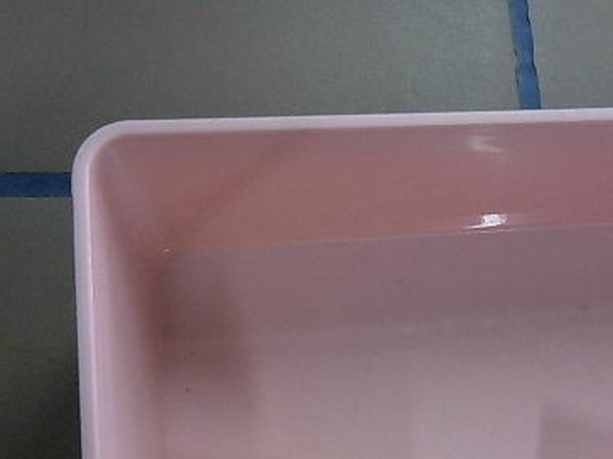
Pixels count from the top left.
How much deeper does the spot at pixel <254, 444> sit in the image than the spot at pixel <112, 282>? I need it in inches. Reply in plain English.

Relative to the camera, the spot at pixel <254, 444> is deeper than the spot at pixel <112, 282> by 2.7 in.

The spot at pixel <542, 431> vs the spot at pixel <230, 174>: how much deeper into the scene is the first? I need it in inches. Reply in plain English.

From the camera, the spot at pixel <542, 431> is more distant than the spot at pixel <230, 174> by 2.2 in.

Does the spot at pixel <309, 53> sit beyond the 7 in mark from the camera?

yep

